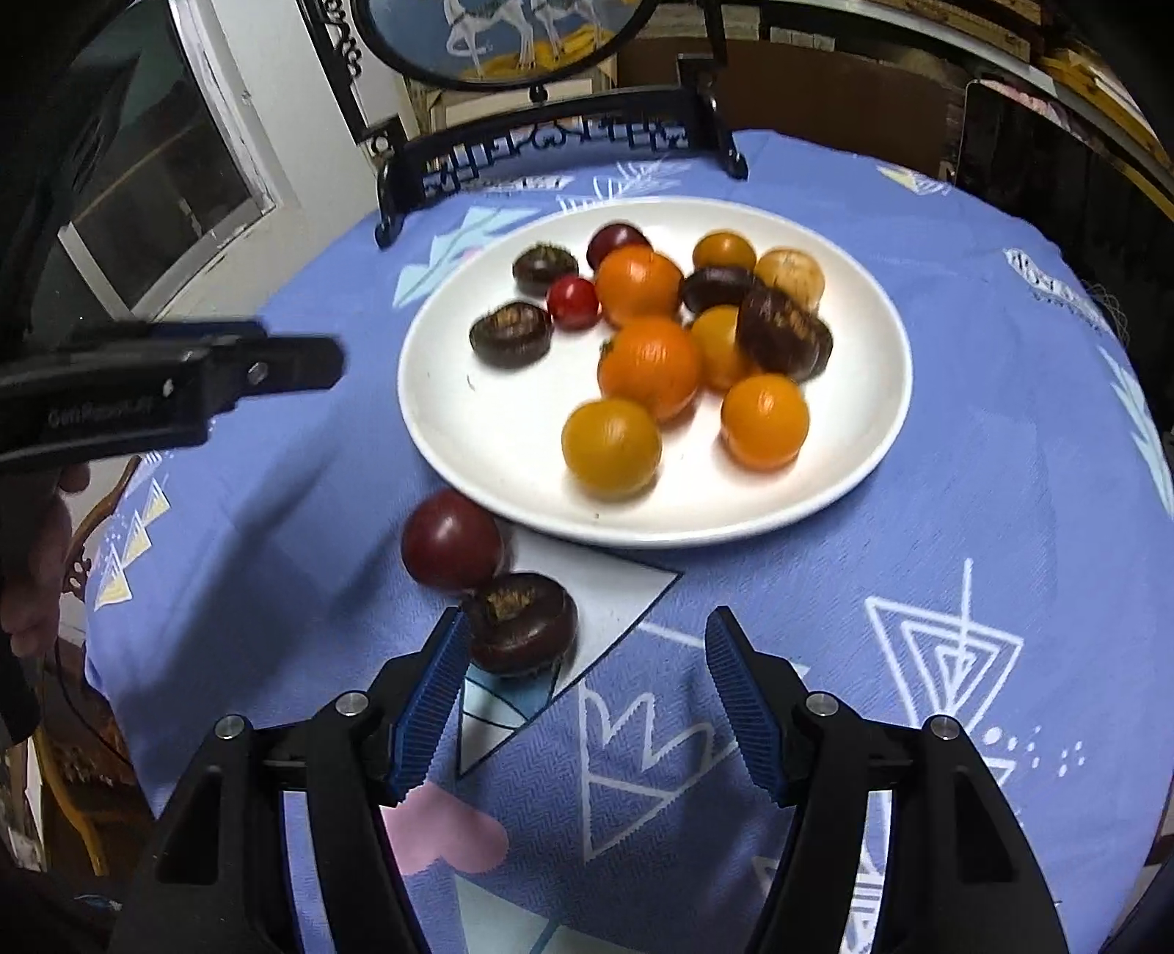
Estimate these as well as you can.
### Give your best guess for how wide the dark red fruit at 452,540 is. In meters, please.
0.039 m

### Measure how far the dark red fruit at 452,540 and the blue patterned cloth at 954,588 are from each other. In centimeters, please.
20.1 cm

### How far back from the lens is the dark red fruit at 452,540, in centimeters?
15.4 cm

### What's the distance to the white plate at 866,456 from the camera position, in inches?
5.6 in

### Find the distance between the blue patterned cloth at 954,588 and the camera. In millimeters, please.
139 mm

